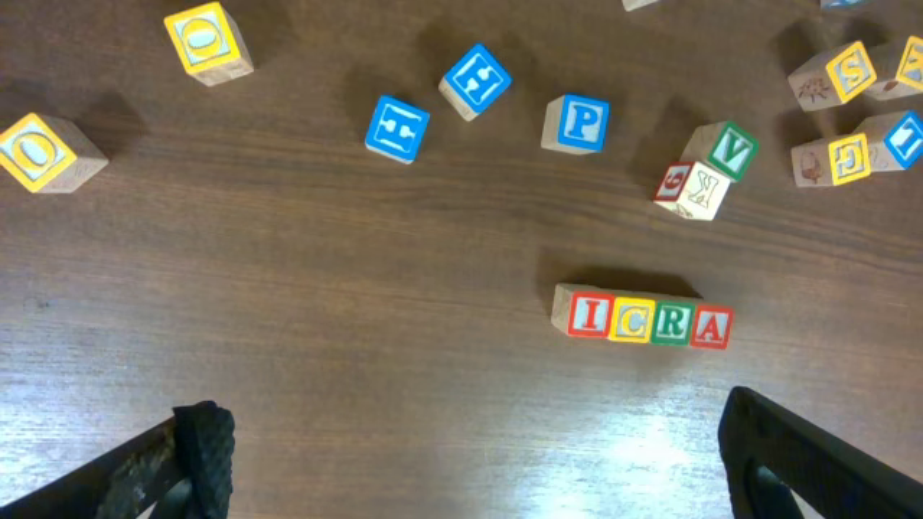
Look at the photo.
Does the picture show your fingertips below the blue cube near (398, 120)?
Yes

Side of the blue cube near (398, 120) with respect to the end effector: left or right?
Left

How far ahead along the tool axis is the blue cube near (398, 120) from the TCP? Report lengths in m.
0.207 metres

